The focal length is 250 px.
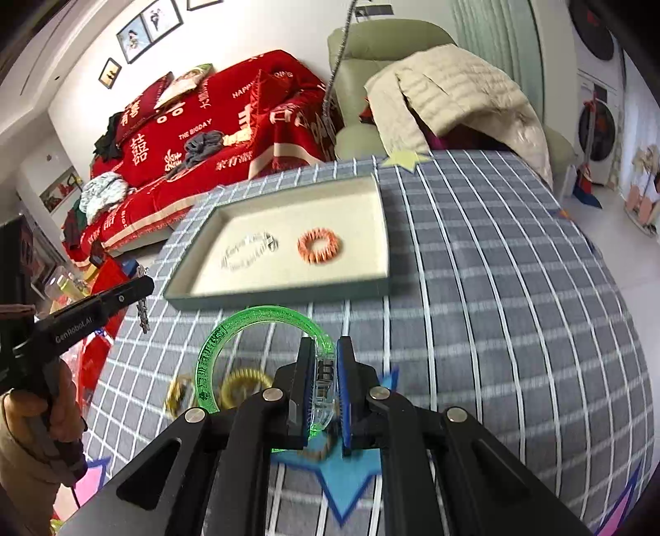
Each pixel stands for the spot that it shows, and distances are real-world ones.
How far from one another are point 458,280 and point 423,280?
0.039 m

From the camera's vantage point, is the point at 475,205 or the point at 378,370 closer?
the point at 378,370

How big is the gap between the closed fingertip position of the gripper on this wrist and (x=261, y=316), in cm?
4.1

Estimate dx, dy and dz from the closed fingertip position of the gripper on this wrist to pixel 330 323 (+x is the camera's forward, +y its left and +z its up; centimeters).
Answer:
(11.9, -0.6, -0.4)

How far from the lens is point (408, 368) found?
0.198 meters

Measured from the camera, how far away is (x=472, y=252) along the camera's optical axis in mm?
256

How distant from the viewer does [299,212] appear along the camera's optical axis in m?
0.391

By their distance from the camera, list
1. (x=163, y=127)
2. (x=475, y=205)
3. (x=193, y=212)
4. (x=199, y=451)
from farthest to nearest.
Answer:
1. (x=163, y=127)
2. (x=193, y=212)
3. (x=475, y=205)
4. (x=199, y=451)

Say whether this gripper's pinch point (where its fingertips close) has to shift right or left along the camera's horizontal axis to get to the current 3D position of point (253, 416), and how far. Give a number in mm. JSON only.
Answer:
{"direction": "left", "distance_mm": 21}

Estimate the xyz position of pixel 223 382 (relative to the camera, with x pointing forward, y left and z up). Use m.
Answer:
(0.232, 0.101, -0.102)

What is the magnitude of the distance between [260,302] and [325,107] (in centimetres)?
80.1

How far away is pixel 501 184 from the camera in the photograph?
326 millimetres

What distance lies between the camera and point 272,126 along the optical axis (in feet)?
2.783

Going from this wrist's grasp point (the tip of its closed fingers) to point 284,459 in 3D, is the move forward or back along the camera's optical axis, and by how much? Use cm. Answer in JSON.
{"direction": "forward", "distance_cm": 4.1}

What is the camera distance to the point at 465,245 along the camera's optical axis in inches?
10.45

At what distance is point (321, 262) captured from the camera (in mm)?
303

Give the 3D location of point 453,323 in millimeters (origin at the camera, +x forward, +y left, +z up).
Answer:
(211, -121, -38)

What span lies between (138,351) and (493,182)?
620 millimetres

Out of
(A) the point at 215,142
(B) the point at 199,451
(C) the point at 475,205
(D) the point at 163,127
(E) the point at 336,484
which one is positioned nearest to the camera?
(B) the point at 199,451

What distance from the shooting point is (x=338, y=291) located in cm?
24.7

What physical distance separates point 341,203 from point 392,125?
45.0 cm

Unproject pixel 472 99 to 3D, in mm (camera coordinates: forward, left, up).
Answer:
(429, -375, 458)

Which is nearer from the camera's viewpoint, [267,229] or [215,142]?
[267,229]

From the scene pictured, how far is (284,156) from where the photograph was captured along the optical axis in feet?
2.988

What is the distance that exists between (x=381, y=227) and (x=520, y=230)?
0.195 m

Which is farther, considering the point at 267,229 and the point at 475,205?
the point at 267,229

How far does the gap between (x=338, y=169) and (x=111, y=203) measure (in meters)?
2.135
